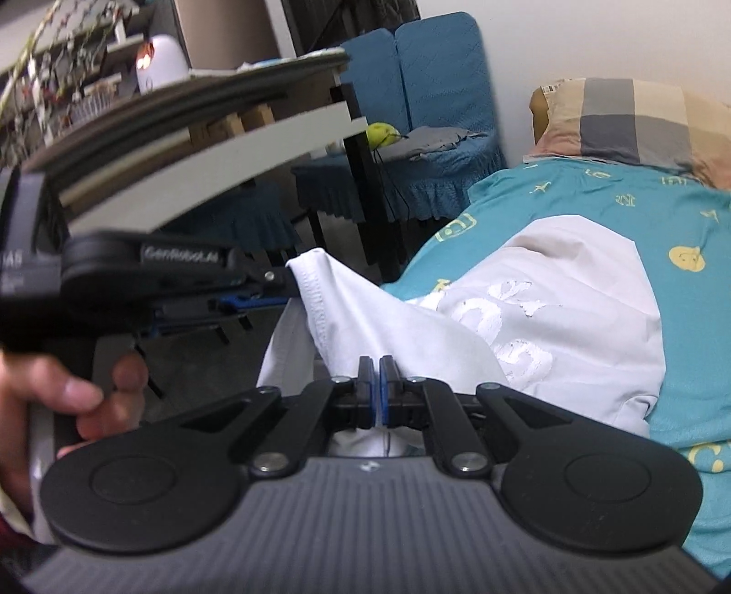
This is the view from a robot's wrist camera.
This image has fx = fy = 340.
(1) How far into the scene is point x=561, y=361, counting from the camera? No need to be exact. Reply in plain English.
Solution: It's roughly 22 cm from the lens.
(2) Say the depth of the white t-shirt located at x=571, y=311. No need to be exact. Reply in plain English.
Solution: About 24 cm.
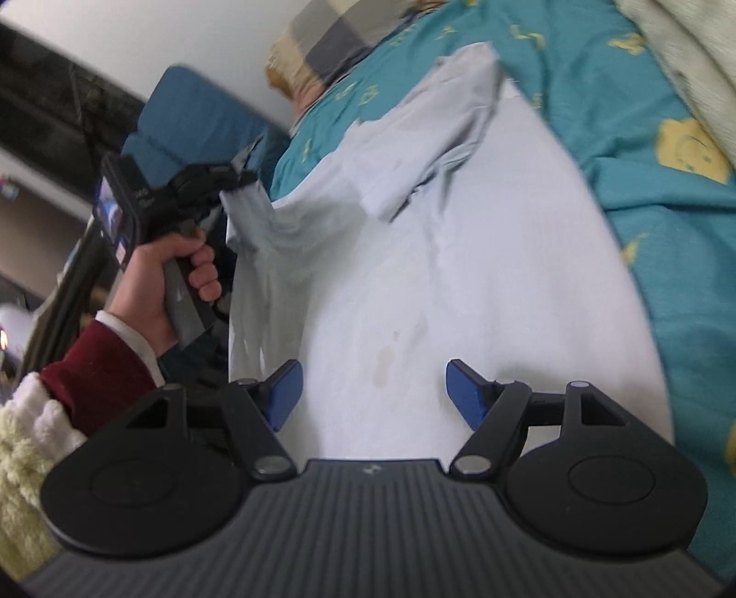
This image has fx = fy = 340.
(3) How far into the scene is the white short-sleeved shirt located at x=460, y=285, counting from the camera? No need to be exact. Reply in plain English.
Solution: It's roughly 24 cm from the lens.
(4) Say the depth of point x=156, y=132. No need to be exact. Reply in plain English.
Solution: About 113 cm.
